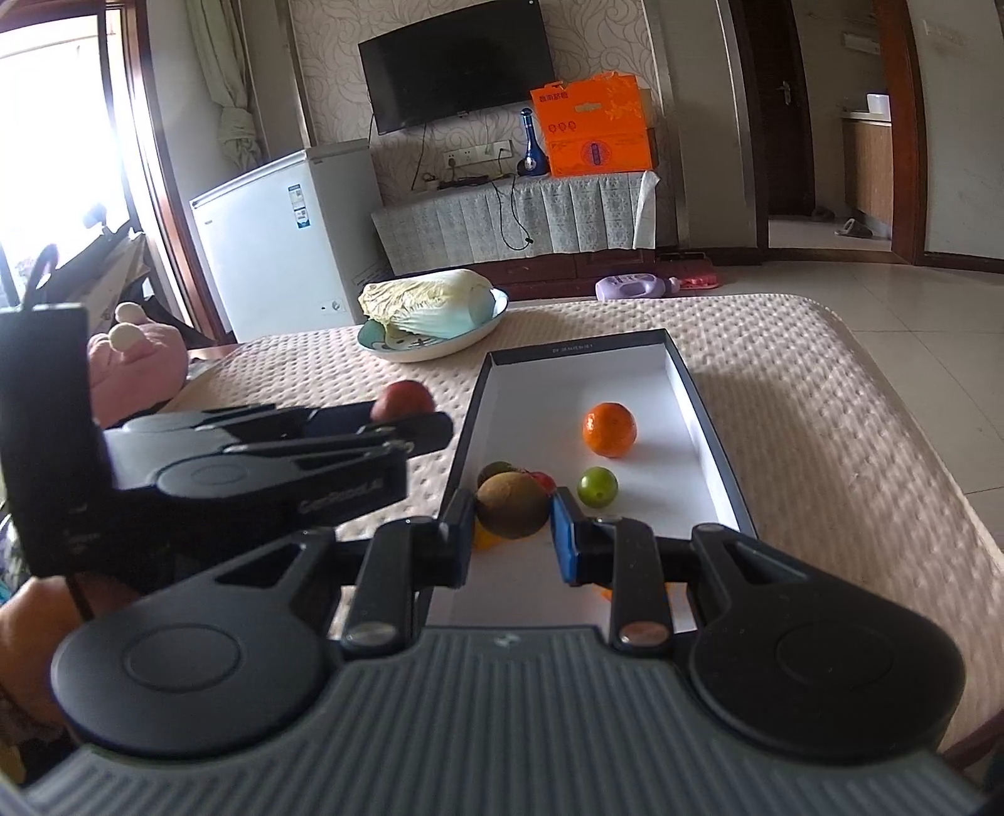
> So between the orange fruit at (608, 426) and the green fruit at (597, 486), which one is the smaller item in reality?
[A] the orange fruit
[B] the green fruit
B
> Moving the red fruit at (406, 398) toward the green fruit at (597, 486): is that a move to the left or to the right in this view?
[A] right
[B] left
A
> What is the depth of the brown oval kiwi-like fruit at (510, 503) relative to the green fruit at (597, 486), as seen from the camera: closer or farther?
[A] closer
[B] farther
A
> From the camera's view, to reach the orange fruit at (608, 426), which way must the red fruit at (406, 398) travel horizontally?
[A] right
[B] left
A
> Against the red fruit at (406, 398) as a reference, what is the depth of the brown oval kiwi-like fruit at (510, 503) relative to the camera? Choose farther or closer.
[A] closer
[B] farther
A
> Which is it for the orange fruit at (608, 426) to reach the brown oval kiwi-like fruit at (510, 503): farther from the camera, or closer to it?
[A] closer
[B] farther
A
